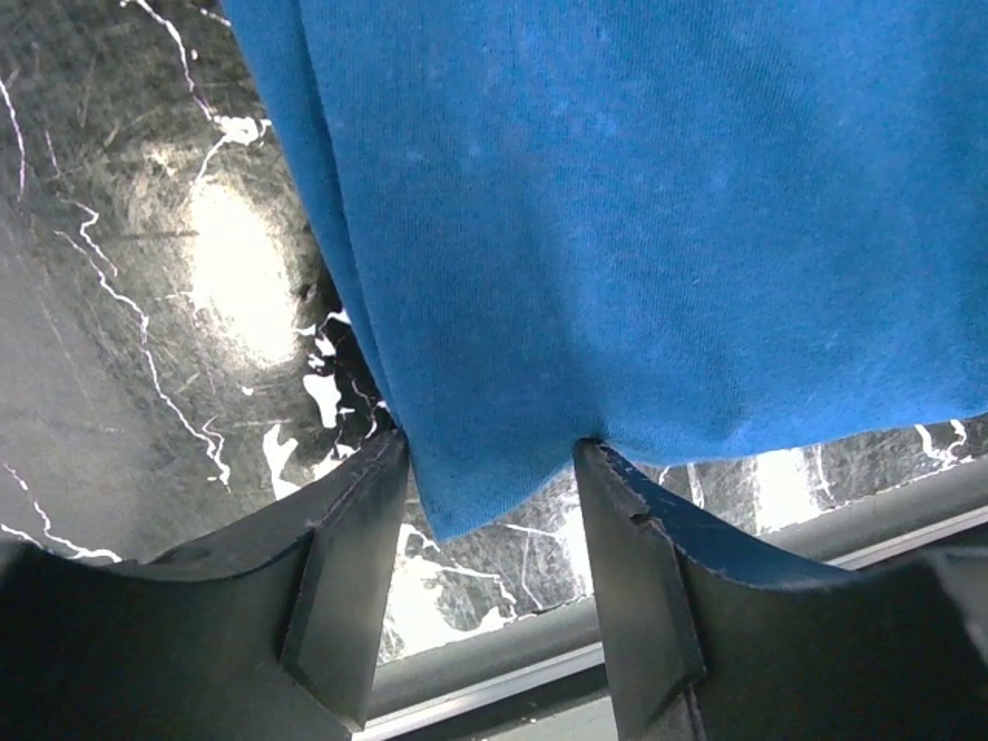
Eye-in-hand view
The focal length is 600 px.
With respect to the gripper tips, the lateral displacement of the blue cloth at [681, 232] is 4 centimeters to the right.
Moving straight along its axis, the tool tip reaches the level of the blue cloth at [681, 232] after 3 centimeters.
